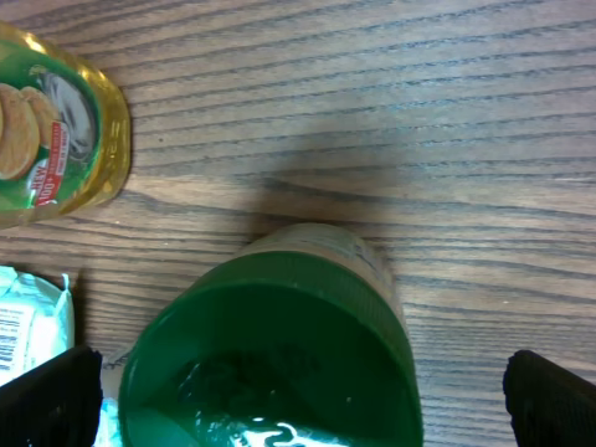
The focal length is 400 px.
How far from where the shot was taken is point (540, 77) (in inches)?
5.60

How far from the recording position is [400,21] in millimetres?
147

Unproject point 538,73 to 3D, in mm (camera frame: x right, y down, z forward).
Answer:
(87, -54, 142)

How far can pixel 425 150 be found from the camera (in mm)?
152

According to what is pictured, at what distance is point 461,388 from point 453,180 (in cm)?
8.4

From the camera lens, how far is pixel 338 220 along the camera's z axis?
160mm

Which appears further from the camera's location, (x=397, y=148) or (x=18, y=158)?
(x=397, y=148)

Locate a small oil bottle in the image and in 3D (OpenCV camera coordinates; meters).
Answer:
[6,124], at (-0.078, -0.027, 0.110)

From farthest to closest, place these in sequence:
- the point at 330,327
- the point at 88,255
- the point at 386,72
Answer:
1. the point at 88,255
2. the point at 386,72
3. the point at 330,327

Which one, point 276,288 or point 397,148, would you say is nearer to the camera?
point 276,288

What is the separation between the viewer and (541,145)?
0.145 m

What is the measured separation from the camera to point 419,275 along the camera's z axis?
6.22 inches

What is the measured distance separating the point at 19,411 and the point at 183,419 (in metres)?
0.030

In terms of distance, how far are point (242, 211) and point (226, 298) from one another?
87 millimetres

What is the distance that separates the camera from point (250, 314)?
8.1 cm

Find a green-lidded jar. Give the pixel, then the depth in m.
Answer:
[273, 361], 0.082 m

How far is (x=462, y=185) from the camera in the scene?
15.1 cm

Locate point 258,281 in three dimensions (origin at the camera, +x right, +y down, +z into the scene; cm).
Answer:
(-0.8, 1.1, 8.1)
